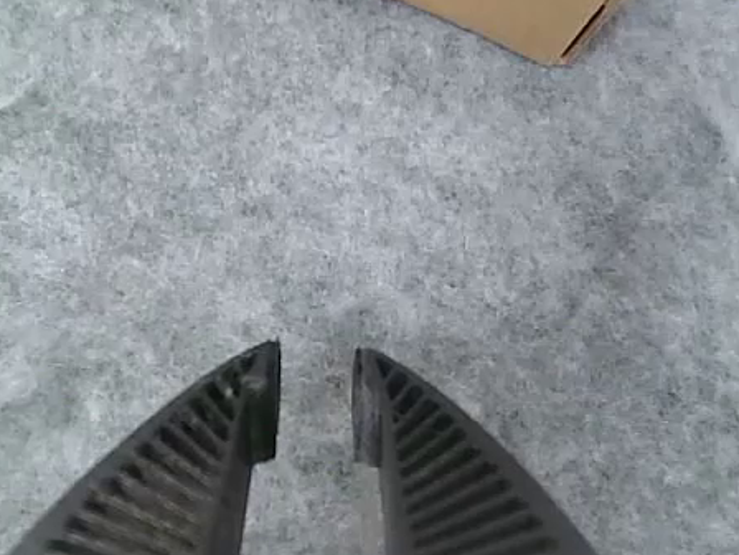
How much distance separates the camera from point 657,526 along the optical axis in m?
0.16

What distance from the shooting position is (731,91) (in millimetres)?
184

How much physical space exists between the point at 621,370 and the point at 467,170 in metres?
0.06

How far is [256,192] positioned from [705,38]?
0.12 m

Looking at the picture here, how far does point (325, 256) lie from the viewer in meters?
0.16

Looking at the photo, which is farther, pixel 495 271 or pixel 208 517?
pixel 495 271

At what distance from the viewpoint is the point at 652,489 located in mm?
159

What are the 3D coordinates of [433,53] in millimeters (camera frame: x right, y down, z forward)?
(15, -53, 176)

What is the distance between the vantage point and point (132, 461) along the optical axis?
98mm

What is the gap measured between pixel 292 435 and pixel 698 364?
3.56 inches

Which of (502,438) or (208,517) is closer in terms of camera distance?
(208,517)

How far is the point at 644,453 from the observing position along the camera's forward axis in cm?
16.0

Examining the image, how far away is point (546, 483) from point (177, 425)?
0.08 metres

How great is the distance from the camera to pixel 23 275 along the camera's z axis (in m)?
0.15

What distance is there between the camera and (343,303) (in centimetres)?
15.9

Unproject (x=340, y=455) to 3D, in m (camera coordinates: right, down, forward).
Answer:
(-0.006, 0.036, 0.152)

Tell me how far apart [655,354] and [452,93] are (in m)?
0.07

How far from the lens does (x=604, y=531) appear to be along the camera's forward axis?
156 millimetres

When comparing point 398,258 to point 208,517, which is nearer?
point 208,517

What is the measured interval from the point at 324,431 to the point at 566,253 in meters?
0.07

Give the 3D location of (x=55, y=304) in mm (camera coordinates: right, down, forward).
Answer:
(-64, 5, 151)
